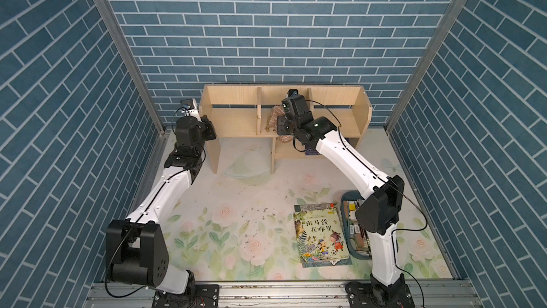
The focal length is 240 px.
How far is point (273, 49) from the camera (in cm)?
95.1
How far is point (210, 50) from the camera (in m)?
0.954
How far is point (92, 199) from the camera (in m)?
0.770
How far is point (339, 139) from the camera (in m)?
0.596
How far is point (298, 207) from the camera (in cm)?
94.6
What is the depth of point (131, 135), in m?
0.991
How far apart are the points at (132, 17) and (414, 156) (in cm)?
127.2
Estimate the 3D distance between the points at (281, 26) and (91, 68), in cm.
65.8
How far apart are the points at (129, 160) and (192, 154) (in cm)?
50.7
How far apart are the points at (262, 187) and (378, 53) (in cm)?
71.9
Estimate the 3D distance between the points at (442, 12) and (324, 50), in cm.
42.0
